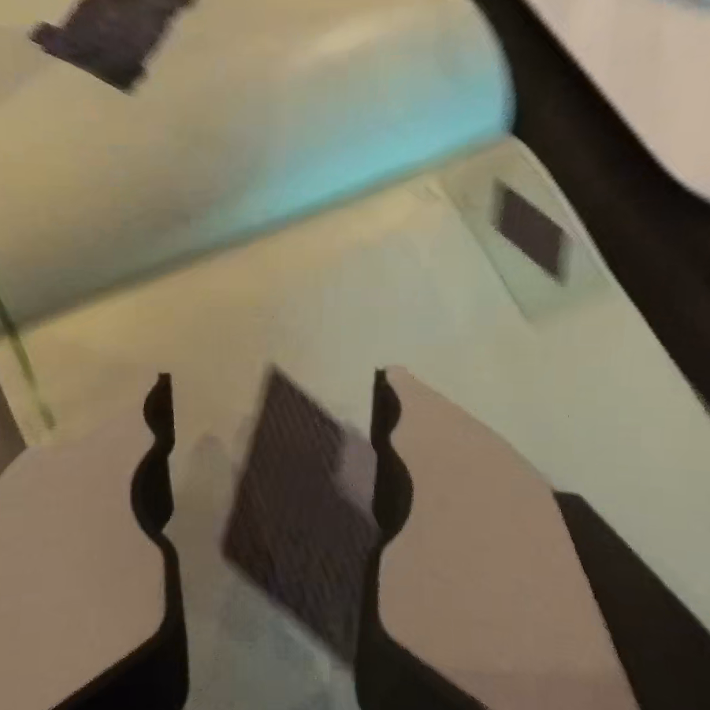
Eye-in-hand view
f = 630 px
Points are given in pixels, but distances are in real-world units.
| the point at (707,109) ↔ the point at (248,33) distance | 16.0 cm |
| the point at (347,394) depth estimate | 18.0 cm |
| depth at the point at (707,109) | 24.7 cm |
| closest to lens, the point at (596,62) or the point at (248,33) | the point at (248,33) |
